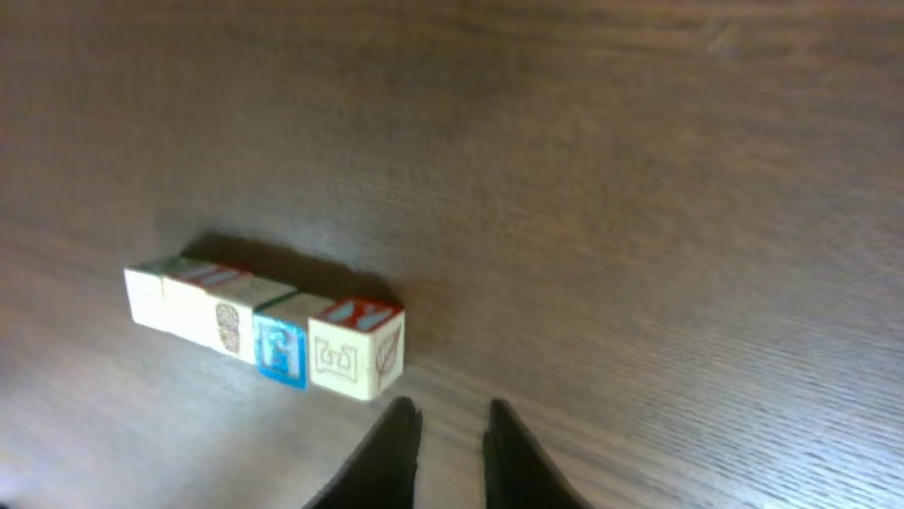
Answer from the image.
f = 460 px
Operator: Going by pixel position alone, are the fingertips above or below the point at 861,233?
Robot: The fingertips appear below the point at 861,233 in the image.
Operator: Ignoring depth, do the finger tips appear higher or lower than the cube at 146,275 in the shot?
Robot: In the shot, the finger tips appear lower than the cube at 146,275.
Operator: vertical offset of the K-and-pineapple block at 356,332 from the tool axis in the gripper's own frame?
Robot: The gripper's vertical error to the K-and-pineapple block at 356,332, expressed in its own frame, is 0.032 m down.
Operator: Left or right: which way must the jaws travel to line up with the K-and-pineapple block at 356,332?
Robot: In this image, the K-and-pineapple block at 356,332 sits on the gripper's left.
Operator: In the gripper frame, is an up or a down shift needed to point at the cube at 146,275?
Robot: In the gripper's frame, pointing straight at the cube at 146,275 requires the gripper to move down.
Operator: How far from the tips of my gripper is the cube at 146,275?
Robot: Measured from the fingertips, the cube at 146,275 is 0.203 m away.
